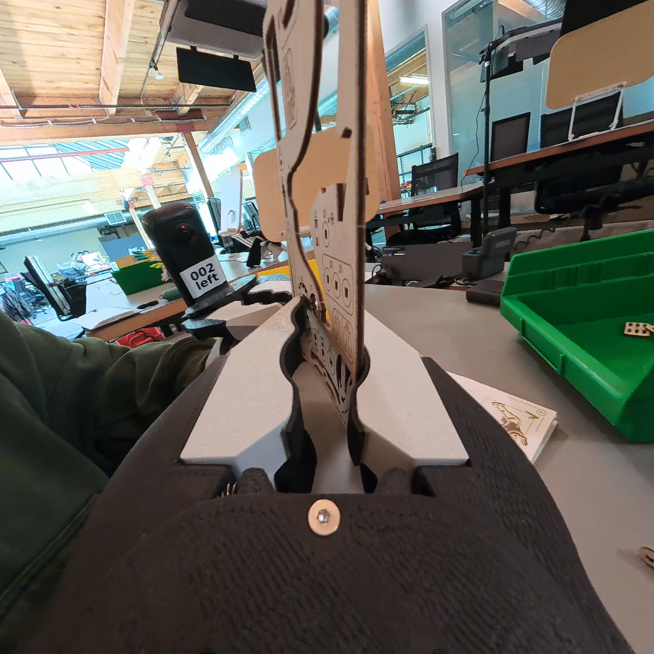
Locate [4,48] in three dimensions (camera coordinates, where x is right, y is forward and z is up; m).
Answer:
(-3.831, 3.257, 3.309)

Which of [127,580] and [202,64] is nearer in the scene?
[127,580]

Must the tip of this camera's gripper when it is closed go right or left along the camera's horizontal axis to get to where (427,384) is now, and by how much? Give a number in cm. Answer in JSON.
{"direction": "right", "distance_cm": 3.1}

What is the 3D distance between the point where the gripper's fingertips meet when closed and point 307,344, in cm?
2.7

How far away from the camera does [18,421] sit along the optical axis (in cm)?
21.6

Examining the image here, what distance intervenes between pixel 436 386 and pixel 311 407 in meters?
0.266

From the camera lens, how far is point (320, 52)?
2.81 inches

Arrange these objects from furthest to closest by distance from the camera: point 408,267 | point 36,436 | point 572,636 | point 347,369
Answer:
1. point 408,267
2. point 36,436
3. point 347,369
4. point 572,636

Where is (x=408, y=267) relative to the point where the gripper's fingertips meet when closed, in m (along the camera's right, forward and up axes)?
(0.219, 0.579, 0.144)

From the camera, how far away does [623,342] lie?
30.1cm

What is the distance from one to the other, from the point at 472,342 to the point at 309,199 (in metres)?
0.529

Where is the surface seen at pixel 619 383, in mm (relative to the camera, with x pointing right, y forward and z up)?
(208, 195, -40)

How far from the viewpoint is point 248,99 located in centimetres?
450.3

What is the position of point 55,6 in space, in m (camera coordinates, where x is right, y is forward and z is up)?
(-2.896, 2.925, 3.411)

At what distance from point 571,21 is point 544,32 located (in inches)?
7.88

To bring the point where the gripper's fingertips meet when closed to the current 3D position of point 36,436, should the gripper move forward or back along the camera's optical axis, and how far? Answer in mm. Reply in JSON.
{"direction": "forward", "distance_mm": 68}

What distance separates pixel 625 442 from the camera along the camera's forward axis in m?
0.209

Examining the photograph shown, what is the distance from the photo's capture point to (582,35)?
102.4 centimetres

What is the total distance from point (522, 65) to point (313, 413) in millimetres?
2019

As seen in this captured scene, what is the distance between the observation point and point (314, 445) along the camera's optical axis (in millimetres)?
278

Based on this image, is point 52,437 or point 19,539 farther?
point 52,437

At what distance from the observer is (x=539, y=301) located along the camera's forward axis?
0.348 metres

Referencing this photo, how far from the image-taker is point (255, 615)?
40 mm

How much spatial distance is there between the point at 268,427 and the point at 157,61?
6.138 metres

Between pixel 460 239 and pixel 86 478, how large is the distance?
314.0cm

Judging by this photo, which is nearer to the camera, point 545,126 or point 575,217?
point 575,217

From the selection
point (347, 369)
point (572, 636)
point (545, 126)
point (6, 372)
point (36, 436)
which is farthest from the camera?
point (545, 126)
